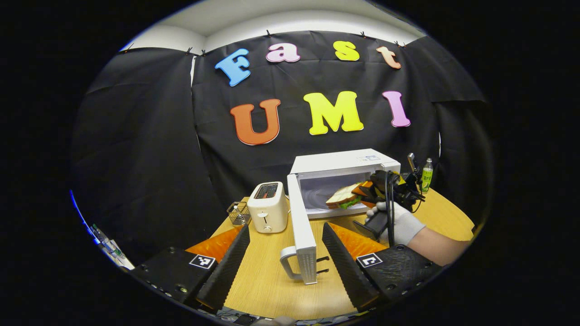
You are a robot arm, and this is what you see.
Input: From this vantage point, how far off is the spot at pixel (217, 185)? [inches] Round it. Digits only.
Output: 35
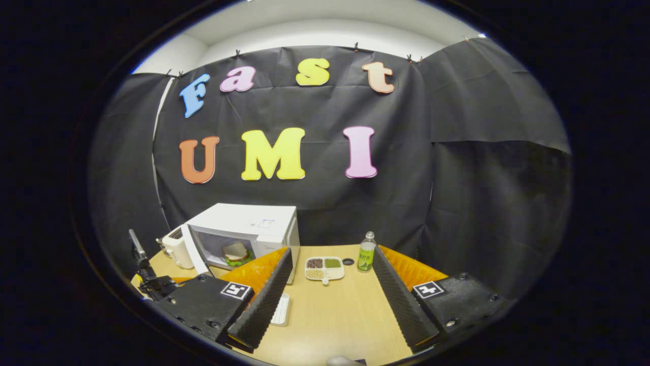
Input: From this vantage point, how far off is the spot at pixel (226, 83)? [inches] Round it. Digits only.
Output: 26
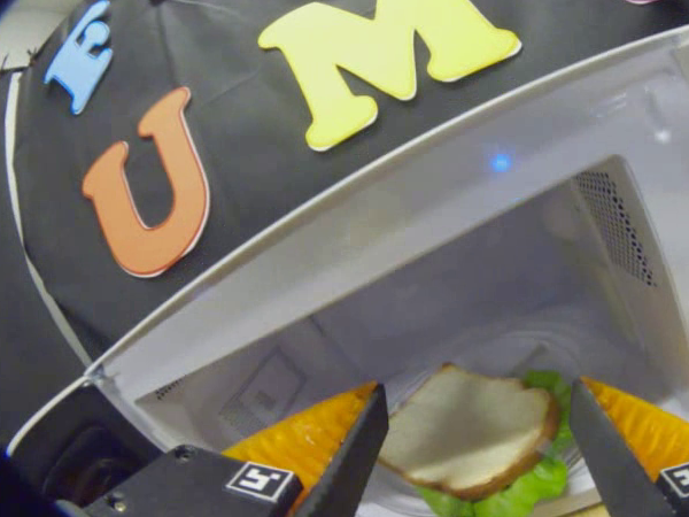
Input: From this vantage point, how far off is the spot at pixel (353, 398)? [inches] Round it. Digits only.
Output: 5
